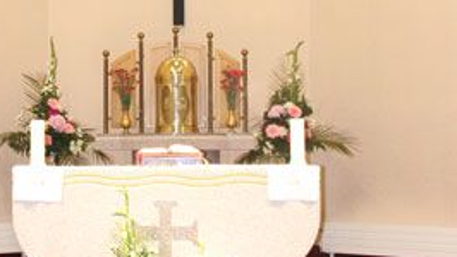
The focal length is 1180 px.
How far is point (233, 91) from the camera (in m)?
10.164
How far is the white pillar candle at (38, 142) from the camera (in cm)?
616.0
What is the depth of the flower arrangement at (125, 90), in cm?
1027.3
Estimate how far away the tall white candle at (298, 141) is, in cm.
611.7
